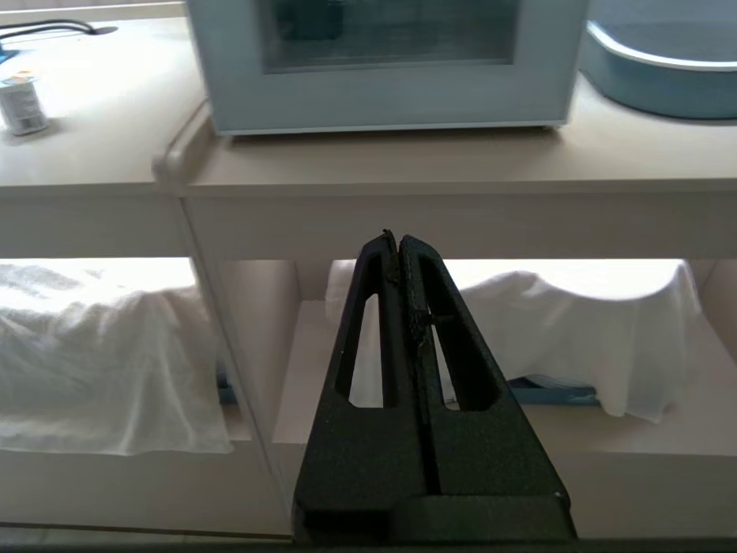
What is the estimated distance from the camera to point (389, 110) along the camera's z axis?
1.779 feet

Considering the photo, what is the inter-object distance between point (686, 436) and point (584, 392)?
0.564ft

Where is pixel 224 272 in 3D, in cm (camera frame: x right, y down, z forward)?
(-17.6, -0.5, 62.4)

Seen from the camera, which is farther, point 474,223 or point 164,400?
point 164,400

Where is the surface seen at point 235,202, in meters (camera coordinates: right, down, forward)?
(-0.139, -0.077, 0.529)

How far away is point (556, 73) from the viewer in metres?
0.513

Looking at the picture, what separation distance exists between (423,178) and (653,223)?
9.41 inches

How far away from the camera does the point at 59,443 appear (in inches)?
34.19

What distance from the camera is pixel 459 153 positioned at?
53.7cm

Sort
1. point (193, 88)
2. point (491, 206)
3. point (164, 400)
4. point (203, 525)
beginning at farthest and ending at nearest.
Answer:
point (203, 525)
point (164, 400)
point (193, 88)
point (491, 206)

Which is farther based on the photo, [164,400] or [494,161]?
[164,400]

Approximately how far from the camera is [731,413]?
0.867 meters

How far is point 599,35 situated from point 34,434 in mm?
1064

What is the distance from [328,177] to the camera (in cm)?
51.3

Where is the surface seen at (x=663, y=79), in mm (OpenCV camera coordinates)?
(323, -216, 570)

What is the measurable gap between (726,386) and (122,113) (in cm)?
105.5

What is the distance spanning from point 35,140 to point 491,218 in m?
0.544

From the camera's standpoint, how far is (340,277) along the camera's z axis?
84.8 centimetres

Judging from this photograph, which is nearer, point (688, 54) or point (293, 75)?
point (293, 75)

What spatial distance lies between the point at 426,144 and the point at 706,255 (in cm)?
32.0

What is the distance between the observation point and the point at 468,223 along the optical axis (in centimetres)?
53.2

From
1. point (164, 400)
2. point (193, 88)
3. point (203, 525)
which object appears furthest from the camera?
point (203, 525)

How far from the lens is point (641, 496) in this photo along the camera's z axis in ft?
2.964
